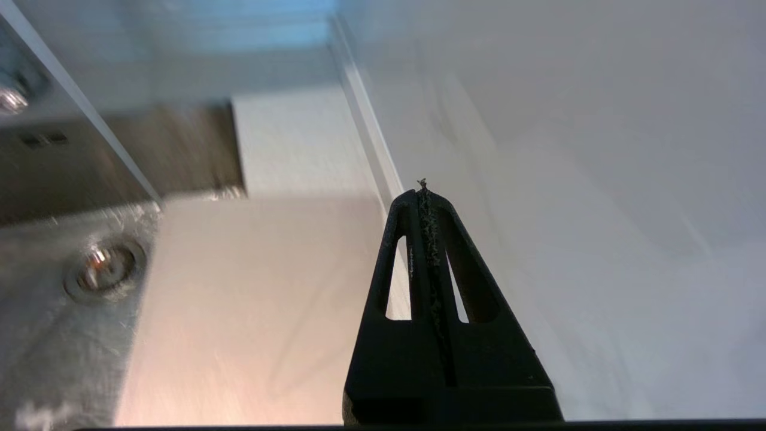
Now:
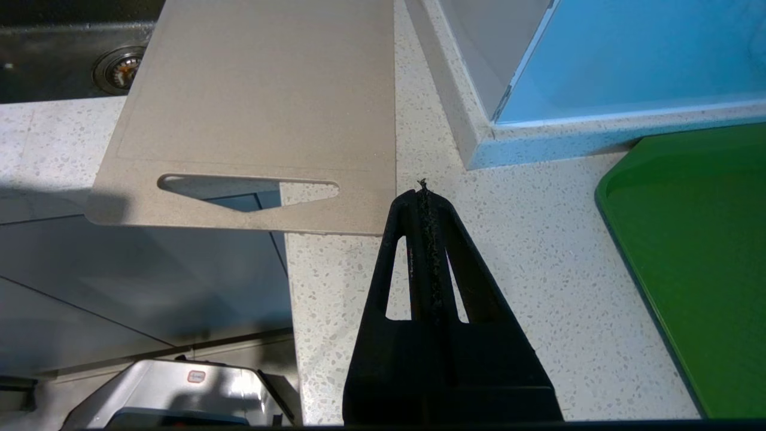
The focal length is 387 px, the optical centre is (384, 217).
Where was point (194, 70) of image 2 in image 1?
[183, 383]
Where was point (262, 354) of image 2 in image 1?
out of view
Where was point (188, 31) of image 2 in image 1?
[173, 325]
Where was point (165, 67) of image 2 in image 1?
[150, 384]
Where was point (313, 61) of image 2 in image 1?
[308, 349]
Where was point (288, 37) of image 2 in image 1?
[279, 317]
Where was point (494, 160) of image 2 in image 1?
out of view
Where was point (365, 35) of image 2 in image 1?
[359, 301]
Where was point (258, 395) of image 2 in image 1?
out of view
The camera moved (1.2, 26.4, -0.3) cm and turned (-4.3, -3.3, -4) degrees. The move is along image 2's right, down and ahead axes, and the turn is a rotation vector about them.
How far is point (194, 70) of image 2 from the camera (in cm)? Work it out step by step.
In image 1: (183, 383)
Lens distortion: small
Corrected for the turn = (183, 383) rotated by (4.3, 3.3, 4) degrees = (206, 333)
Shift in y = 333 − 70 = 263 px
Pixels from centre = 333 − 217 = 116 px
Depth = (focal length × move down − pixels from centre × move ahead) / shift = (387 × 26.4 − 116 × (-0.3)) / 263 = (10216.8 − (-34.8)) / 263 = 10251.6 / 263 = 39.0 cm
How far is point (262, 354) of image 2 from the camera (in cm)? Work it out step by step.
In image 1: out of view, so can't triangulate
Depth ≈ 109.0 cm
